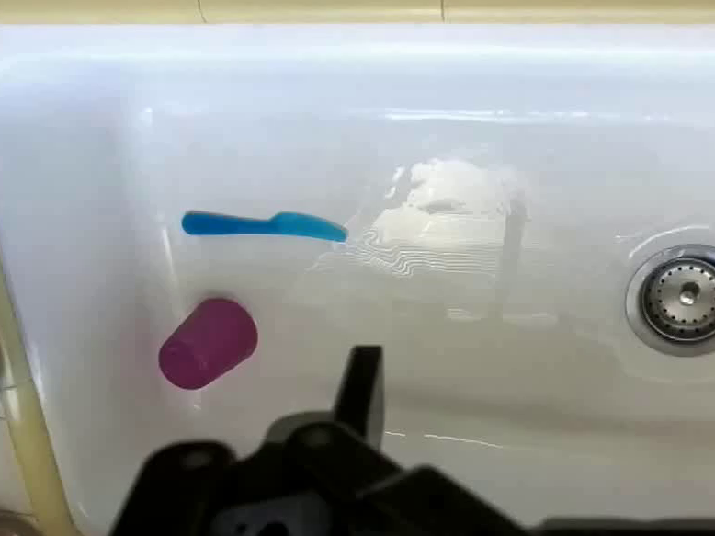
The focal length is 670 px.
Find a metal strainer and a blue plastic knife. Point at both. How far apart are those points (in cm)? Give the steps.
Metal strainer: at (688, 298), depth ≈ 61.8 cm
Blue plastic knife: at (258, 225), depth ≈ 66.6 cm
Gap across the image ≈ 41.3 cm
Depth gap = 66.6 - 61.8 = 4.8 cm
Distance = √(gap across the image² + depth gap²) = √(41.3² + 4.8²) = 41.6 cm
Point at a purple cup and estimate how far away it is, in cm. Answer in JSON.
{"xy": [209, 344], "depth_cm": 65.0}
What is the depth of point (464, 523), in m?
0.087
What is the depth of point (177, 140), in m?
0.643
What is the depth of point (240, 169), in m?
0.644
